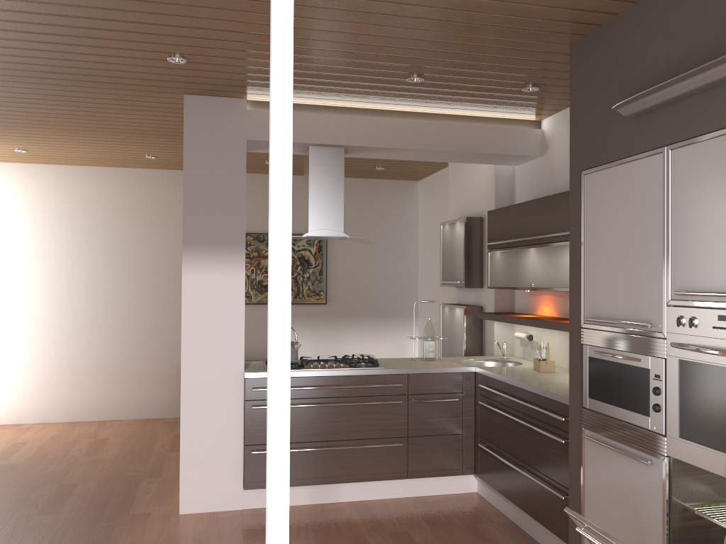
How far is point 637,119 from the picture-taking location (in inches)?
105

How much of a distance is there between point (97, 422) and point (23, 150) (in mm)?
2831

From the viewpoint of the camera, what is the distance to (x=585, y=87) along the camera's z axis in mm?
3048

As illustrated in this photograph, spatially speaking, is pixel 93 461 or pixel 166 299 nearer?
pixel 93 461

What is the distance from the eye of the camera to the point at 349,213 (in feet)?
24.0

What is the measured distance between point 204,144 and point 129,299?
3243 millimetres

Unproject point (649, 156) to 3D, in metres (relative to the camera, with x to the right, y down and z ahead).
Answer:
(1.18, -0.48, 2.60)

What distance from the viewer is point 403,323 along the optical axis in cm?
743

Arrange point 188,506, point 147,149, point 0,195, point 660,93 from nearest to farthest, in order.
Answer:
1. point 660,93
2. point 188,506
3. point 147,149
4. point 0,195

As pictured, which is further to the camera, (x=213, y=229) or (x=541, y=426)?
(x=213, y=229)

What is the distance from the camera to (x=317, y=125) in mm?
4255

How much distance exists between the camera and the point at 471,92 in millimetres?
3975

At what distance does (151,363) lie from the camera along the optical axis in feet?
22.3

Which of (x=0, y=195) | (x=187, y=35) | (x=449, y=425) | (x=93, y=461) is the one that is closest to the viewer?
(x=187, y=35)

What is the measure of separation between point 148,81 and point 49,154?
2846 millimetres

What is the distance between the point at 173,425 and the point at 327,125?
3797 mm

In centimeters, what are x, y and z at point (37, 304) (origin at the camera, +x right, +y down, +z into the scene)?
(-338, 34, 654)

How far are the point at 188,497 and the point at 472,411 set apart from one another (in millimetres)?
1981

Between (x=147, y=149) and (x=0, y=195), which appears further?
(x=0, y=195)

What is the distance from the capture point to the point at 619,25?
9.16 ft

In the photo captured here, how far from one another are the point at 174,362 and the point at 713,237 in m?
5.76

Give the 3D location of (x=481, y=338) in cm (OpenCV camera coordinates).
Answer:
(100, 56, 528)

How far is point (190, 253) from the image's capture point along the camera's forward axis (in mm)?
4059
